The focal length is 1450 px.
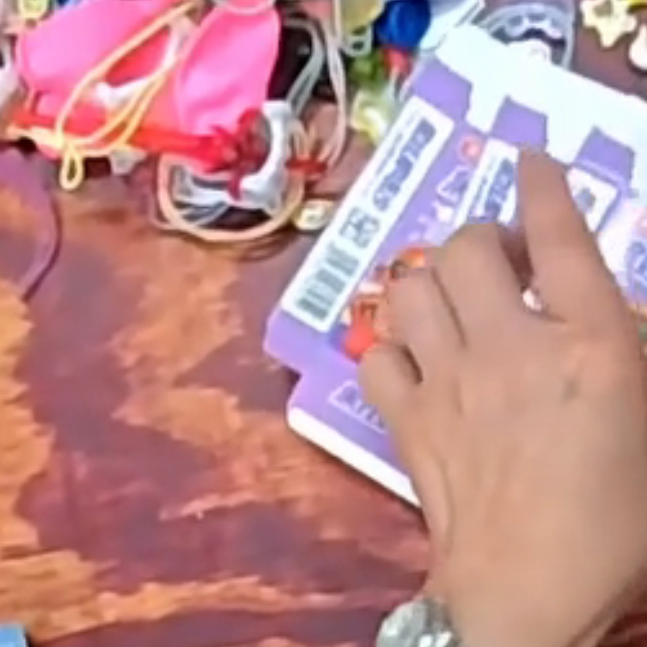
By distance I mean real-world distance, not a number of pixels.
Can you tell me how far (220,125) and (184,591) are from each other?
6.22 inches

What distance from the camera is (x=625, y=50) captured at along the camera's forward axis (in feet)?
1.667

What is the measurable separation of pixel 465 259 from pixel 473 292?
0.039ft

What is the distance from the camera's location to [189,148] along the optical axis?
0.489 metres

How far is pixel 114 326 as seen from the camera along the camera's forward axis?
1.691 ft

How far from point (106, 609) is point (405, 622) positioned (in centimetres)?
14.6

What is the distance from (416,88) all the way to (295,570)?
0.170 m

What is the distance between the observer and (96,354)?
515mm

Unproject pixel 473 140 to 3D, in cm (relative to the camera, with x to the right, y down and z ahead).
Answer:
(5.1, -6.2, 49.9)

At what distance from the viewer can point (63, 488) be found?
0.506m

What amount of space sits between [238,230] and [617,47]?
0.146 metres

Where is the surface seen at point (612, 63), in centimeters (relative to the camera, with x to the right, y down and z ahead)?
(10.0, -9.0, 50.7)

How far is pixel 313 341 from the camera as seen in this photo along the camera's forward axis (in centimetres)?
48.4

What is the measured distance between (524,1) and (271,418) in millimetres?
170

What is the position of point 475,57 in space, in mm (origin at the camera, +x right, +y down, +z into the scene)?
(53, -91, 507)

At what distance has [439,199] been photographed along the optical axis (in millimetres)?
495

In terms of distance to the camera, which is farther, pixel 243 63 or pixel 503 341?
pixel 243 63

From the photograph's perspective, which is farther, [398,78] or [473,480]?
[398,78]

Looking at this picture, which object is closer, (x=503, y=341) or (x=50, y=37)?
(x=503, y=341)

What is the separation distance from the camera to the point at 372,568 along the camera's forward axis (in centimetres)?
48.5

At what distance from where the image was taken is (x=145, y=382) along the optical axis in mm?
509
